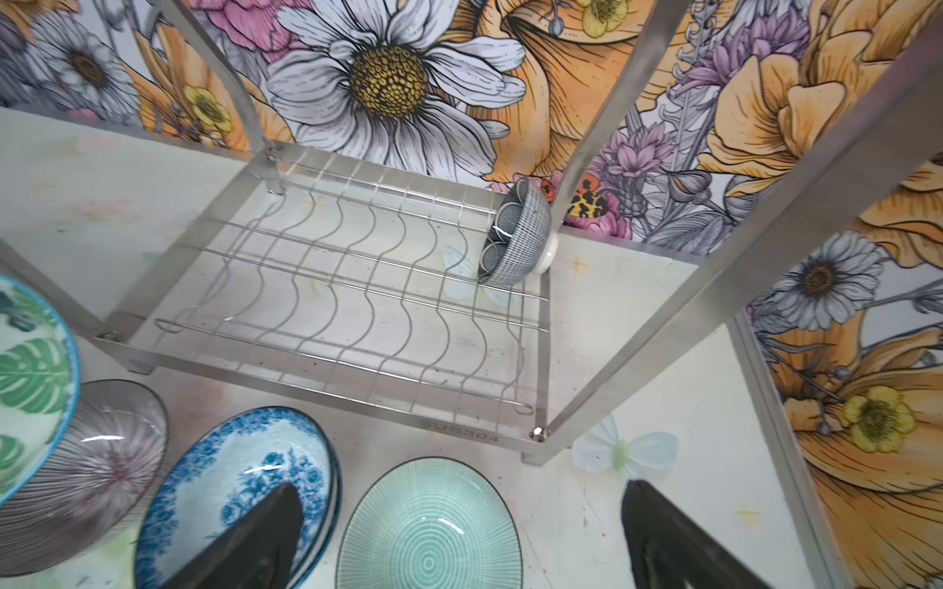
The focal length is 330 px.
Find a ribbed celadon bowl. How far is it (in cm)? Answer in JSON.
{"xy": [430, 532], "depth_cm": 24.0}
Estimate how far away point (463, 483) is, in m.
0.23
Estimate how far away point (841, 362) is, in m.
0.38
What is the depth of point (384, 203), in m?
0.44
